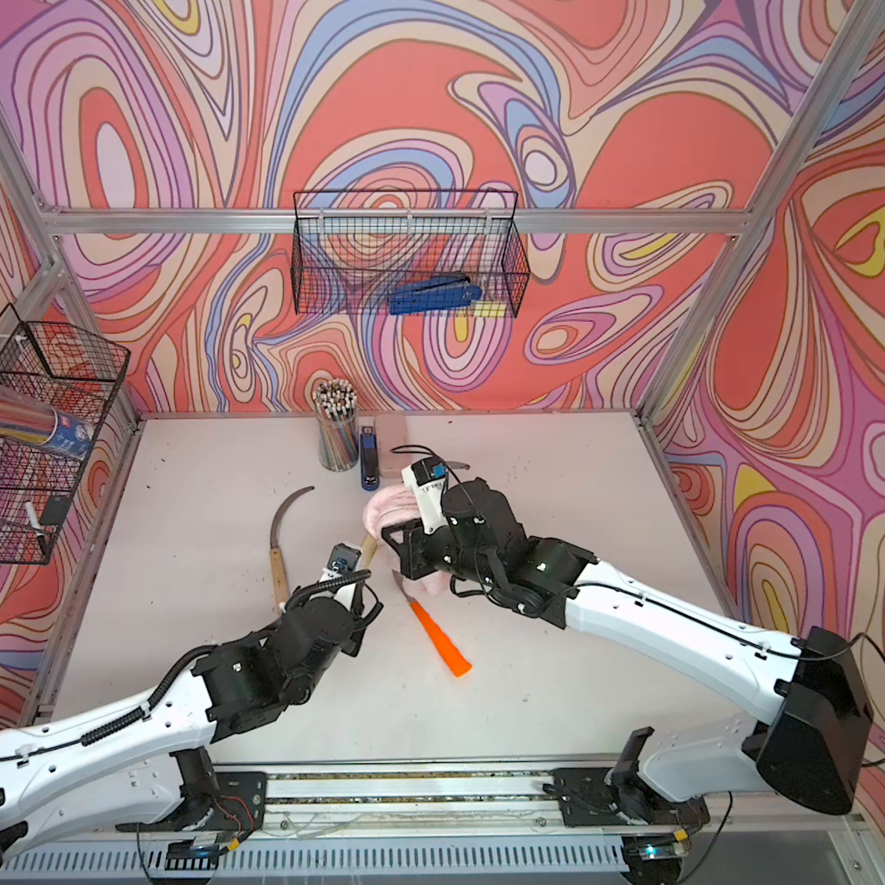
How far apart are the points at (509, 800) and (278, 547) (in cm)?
54.3
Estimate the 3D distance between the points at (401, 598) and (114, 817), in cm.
51.4
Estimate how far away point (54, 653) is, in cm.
93.4
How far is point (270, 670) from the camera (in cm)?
57.2
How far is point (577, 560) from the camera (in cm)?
56.0
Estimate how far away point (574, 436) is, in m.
1.188
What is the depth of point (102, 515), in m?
1.113
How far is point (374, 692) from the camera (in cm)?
85.4
